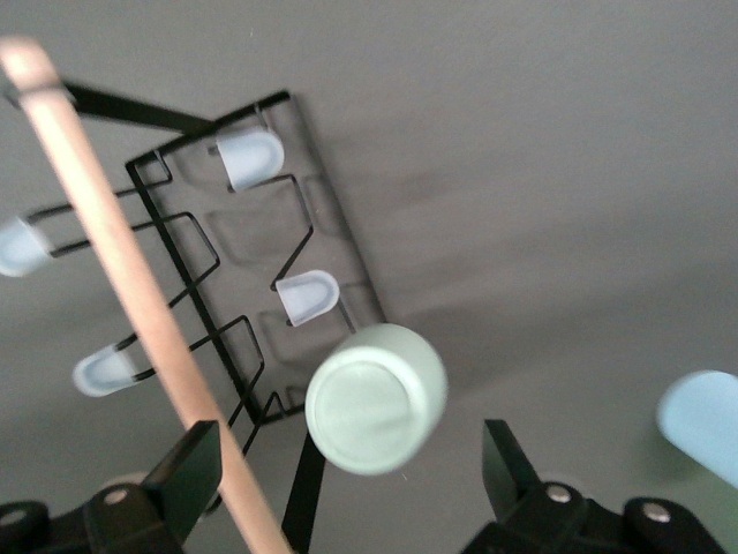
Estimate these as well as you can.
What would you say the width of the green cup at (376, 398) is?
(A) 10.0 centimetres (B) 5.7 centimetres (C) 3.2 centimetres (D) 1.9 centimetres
(B)
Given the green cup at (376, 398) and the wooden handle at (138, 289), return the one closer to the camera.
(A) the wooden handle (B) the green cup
(A)
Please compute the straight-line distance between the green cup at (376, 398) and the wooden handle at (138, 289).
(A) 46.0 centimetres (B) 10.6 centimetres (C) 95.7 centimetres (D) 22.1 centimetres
(B)
